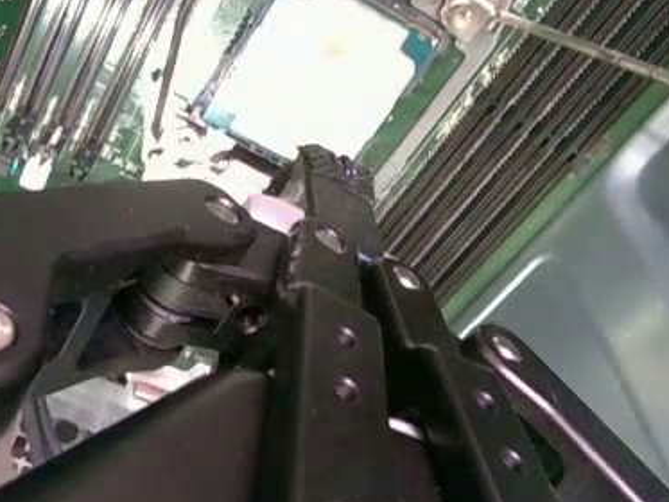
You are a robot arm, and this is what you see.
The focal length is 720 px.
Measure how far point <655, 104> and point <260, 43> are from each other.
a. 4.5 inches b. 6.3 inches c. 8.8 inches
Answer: a. 4.5 inches
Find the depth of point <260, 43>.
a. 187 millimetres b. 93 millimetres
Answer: a. 187 millimetres
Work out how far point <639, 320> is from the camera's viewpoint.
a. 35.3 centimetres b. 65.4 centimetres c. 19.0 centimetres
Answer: c. 19.0 centimetres
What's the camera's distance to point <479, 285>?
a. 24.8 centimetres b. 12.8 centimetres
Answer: a. 24.8 centimetres
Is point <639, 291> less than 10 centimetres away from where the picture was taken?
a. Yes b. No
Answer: b. No
